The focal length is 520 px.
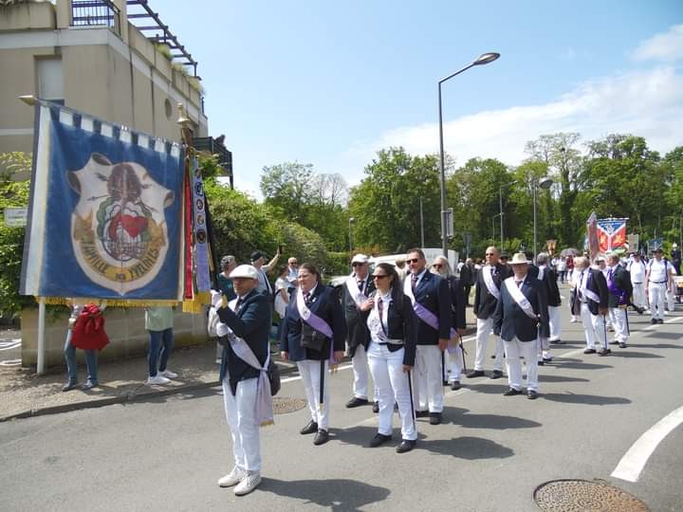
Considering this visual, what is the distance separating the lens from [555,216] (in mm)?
63438

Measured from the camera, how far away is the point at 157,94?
22.8 meters

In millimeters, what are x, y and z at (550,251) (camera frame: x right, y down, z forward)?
(7793, -159, 19344)

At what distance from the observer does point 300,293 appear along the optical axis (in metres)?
5.79

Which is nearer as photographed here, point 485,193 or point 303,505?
point 303,505

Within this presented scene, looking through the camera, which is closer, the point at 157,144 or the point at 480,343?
the point at 157,144

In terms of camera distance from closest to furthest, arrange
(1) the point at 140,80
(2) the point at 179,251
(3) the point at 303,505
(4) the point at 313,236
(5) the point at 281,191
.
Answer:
(3) the point at 303,505 < (2) the point at 179,251 < (4) the point at 313,236 < (1) the point at 140,80 < (5) the point at 281,191

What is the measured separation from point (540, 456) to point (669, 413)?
228 centimetres

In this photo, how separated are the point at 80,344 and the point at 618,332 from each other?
390 inches

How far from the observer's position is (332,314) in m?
5.70

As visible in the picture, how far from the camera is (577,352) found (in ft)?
33.0

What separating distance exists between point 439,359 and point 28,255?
4521mm

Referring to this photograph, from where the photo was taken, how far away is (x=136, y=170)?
5297mm

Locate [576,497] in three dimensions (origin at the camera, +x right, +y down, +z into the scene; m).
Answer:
(1.82, 1.87, 4.03)

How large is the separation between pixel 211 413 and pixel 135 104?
688 inches

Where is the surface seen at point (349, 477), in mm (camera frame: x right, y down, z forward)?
(70, 1931, 4527)

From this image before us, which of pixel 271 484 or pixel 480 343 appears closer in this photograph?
pixel 271 484

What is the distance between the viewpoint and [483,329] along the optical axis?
8492mm

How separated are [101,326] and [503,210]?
6463 centimetres

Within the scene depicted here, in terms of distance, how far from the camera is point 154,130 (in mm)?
22703

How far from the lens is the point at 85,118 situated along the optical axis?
16.8 ft

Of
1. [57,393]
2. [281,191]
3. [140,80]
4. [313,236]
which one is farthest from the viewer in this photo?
[281,191]

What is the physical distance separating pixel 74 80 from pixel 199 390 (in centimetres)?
1570
